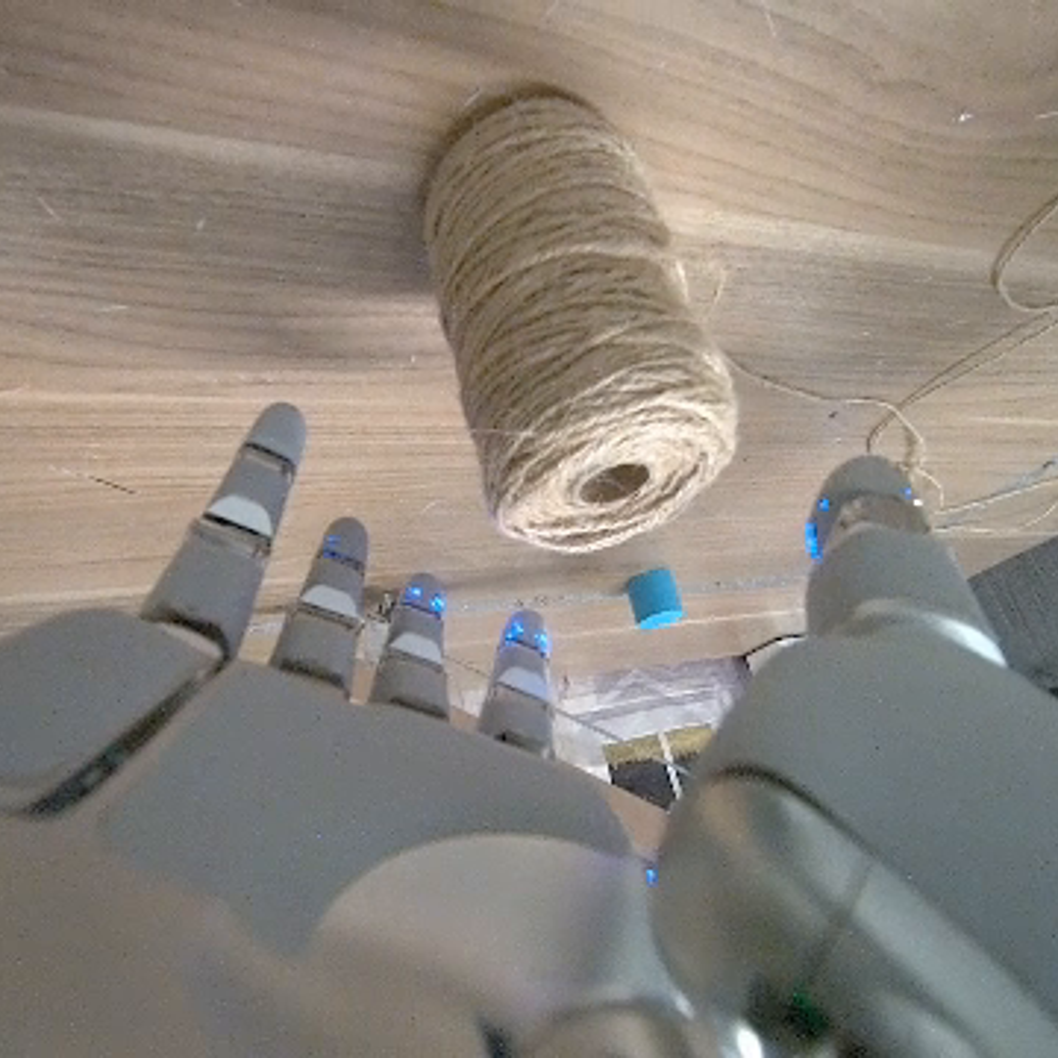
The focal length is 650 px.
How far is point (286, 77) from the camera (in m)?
0.17
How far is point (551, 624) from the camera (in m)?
0.63
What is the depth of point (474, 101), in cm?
18.4
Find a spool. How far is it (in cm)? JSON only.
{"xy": [580, 310], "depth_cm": 15.8}
